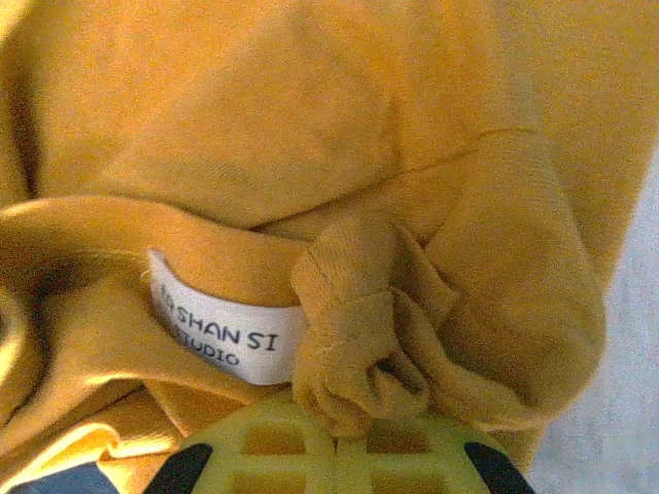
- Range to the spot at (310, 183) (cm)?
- 8.7cm
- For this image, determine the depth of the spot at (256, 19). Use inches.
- 3.6in
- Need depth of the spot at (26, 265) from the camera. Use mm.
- 93mm
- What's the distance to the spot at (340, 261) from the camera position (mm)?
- 77mm
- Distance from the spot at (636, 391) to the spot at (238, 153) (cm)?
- 10.0cm
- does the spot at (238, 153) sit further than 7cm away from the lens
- Yes
